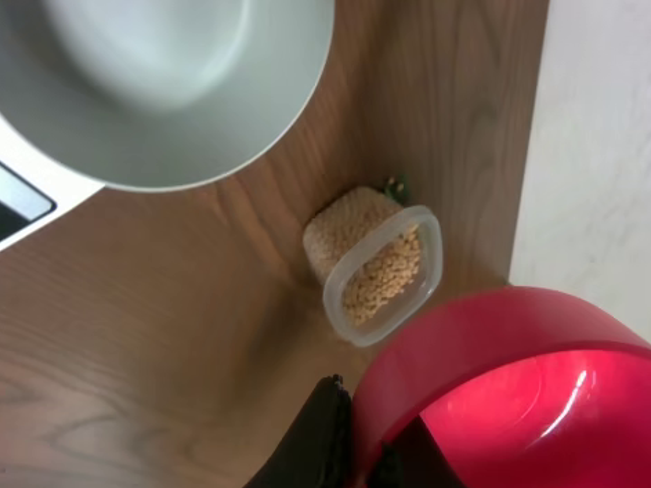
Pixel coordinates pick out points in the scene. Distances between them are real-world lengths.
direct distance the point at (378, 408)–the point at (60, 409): 366 mm
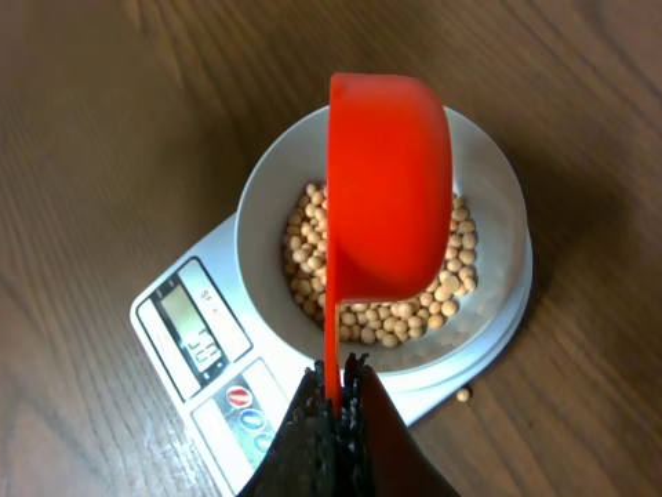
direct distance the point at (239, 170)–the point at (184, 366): 130 mm
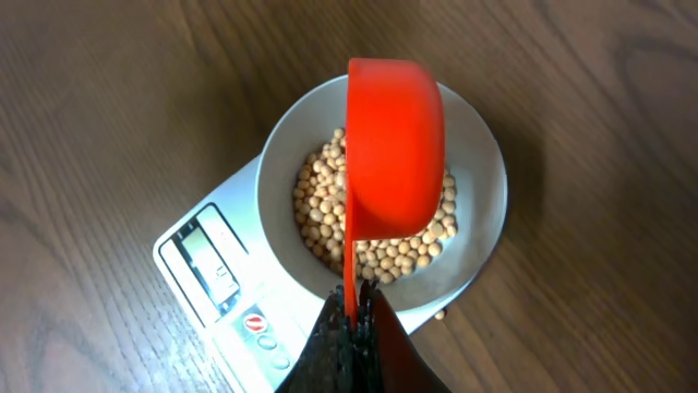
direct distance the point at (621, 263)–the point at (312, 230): 201 mm
